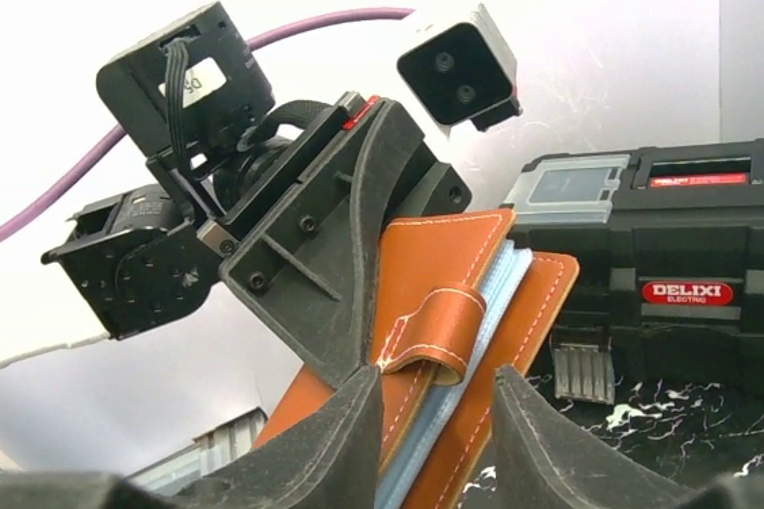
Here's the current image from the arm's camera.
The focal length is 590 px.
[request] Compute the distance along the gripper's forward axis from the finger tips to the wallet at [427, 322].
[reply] 1.2 cm
